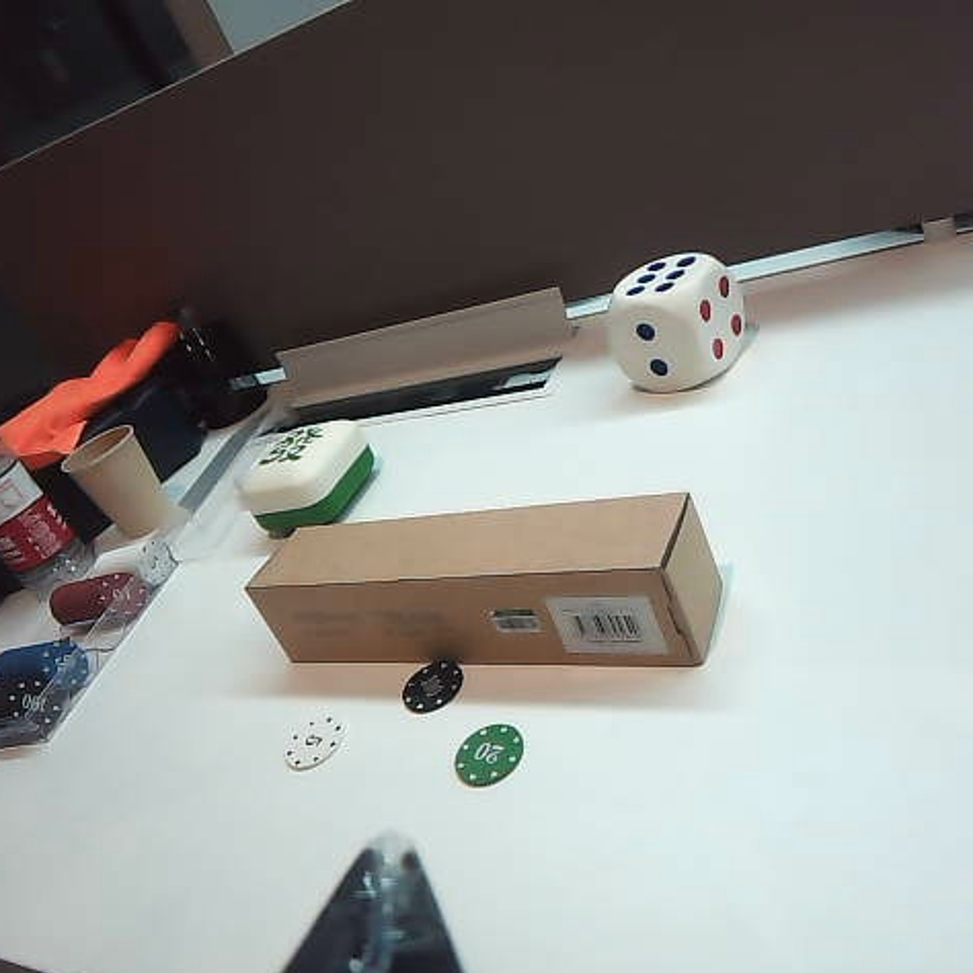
object width the big white die: 4.3 in
